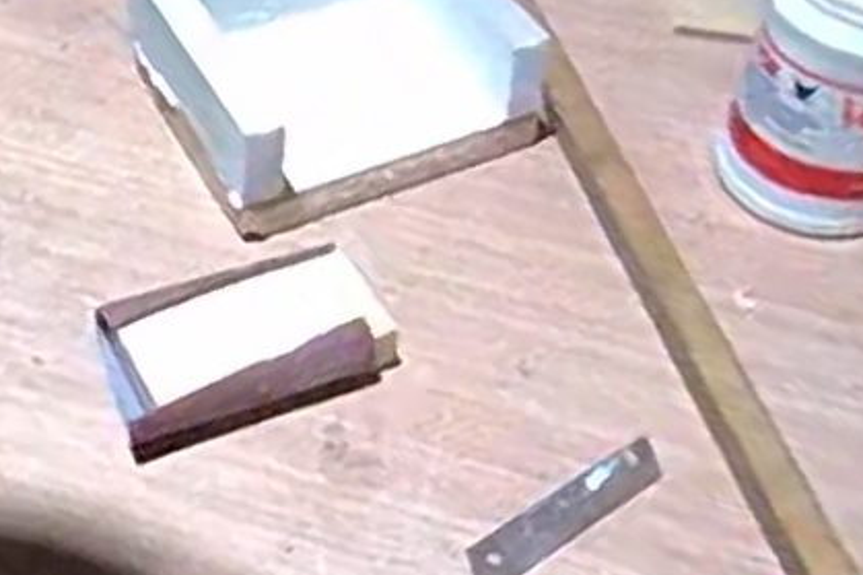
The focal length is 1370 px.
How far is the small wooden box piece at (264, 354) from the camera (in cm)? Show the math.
Edges: (109, 389), (379, 299)
True span: about 11.0 cm
Apparent span = sqrt((379 - 109)^2 + (389 - 299)^2) = 285 px
Distance = focal length * true span / apparent span = 1370 * 11.0 / 285 = 52.9 cm
